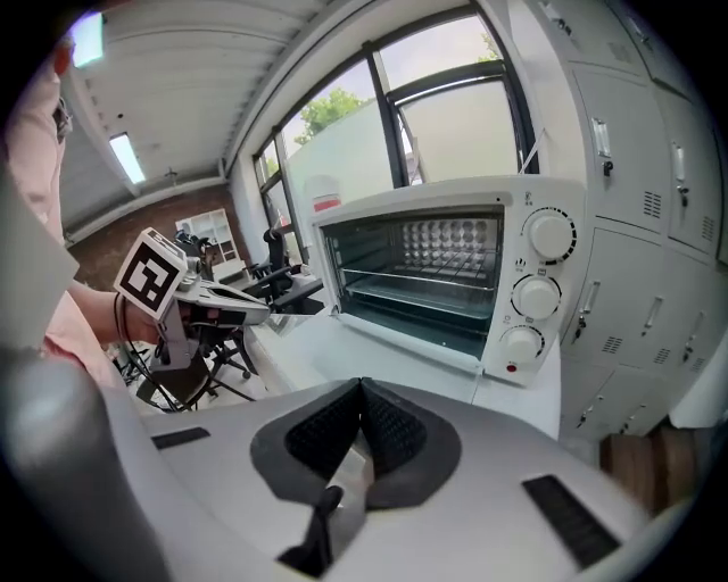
**Question:** When you look at this photo, can you tell me which of the two, the spot at <296, 280> or the spot at <344, 166>, is positioned farther away from the camera that took it?
**Answer:** the spot at <296, 280>

**Question:** quick check: the spot at <329, 149> or the oven at <438, 273> closer to cam?
**Answer:** the oven at <438, 273>

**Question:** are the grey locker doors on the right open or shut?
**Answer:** The locker doors are shut.

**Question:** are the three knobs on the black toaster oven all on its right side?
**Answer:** Yes, but the oven is white.

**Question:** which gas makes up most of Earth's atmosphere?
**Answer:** Nitrogen

**Question:** What's the distance to the spot at <415, 267> from the camera position? Answer in m.
**Answer:** 0.49 meters

**Question:** I want to know how far the spot at <505, 282> is from the camera. Answer in m.
**Answer:** 0.15 meters

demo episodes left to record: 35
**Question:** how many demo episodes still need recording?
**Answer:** There are 35 episodes left to record.

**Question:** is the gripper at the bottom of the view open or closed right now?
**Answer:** The gripper is closed, with its finger tips together.

